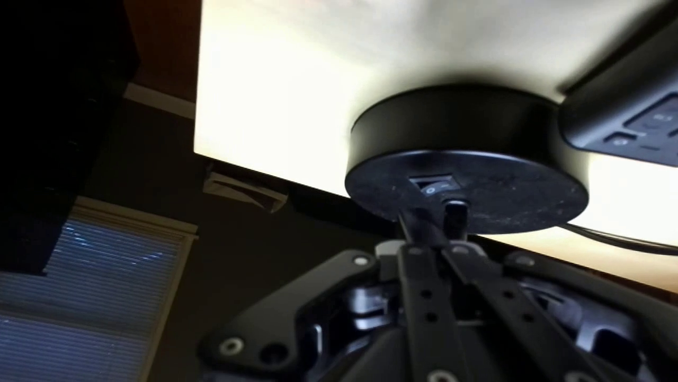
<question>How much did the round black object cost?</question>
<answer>I can't tell its price from the photo.</answer>
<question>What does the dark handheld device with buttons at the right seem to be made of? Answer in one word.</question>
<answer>Plastic</answer>
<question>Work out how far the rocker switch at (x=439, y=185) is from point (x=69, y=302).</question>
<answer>roughly 2.36 meters</answer>
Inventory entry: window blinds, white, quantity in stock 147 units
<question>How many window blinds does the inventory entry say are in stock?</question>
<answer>147 units</answer>
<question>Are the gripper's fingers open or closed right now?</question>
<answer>Closed, or nearly so</answer>
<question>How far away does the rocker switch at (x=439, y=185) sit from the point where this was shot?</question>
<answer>Around 0.19 meters.</answer>
